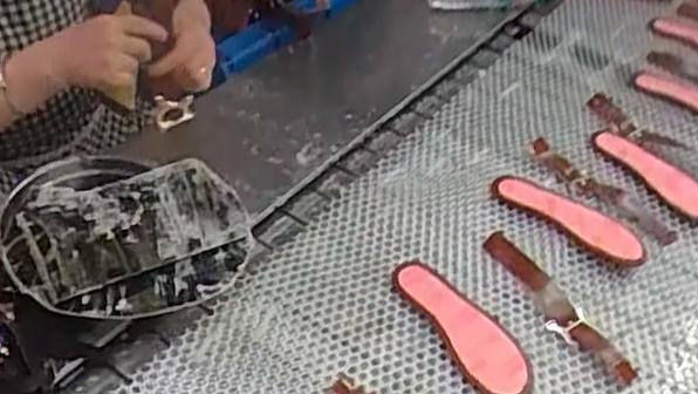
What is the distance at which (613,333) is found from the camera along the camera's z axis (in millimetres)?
968

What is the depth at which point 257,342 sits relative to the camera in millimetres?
903

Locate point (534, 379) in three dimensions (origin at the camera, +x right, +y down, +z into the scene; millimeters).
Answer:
(213, 210, 906)

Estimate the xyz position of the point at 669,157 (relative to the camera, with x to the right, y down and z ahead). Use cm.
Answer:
(49.0, -6.0, 123.4)

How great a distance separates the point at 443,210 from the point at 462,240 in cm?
5.8

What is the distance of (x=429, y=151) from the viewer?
1178 mm

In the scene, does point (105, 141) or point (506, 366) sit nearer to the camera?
point (506, 366)

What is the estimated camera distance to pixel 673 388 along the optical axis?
0.925 meters

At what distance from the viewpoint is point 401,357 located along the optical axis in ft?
2.975

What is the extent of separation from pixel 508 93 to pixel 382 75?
27.9cm

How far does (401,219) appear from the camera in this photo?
1.064 meters

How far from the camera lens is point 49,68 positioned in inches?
35.07

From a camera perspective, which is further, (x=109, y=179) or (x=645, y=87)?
(x=645, y=87)

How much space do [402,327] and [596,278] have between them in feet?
0.881

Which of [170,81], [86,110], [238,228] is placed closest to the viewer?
[238,228]

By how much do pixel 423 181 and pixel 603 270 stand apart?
27.1 cm

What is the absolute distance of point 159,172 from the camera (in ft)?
3.029

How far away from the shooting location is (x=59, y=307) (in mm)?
783

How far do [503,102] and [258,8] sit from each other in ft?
1.420

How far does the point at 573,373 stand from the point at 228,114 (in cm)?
62.7

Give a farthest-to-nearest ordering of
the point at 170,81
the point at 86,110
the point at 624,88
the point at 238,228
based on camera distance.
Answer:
the point at 624,88 > the point at 86,110 > the point at 170,81 > the point at 238,228

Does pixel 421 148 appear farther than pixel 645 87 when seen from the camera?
No

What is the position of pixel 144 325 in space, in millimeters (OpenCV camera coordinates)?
(-244, 153, 912)
